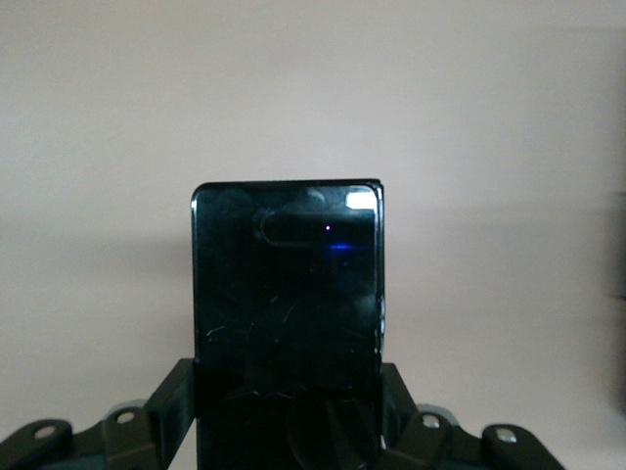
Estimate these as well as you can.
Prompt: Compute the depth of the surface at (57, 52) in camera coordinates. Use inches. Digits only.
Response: 11.3

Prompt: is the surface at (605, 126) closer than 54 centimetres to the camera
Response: yes

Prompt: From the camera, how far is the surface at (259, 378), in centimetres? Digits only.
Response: 14.3

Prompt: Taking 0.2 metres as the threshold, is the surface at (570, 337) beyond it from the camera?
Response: yes

